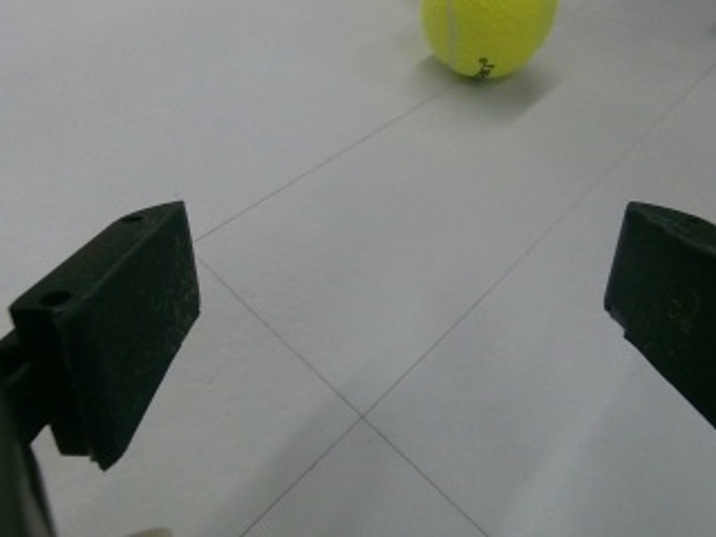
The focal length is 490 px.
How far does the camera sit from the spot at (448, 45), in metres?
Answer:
0.234 m
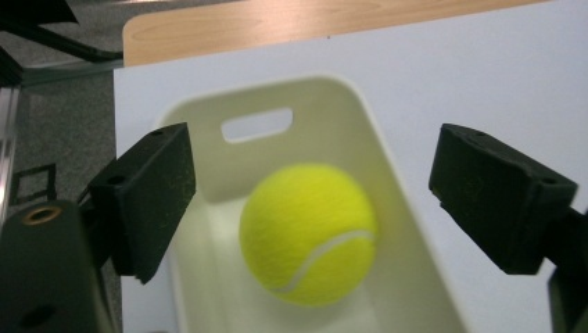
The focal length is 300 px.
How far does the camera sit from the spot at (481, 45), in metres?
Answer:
0.305 m
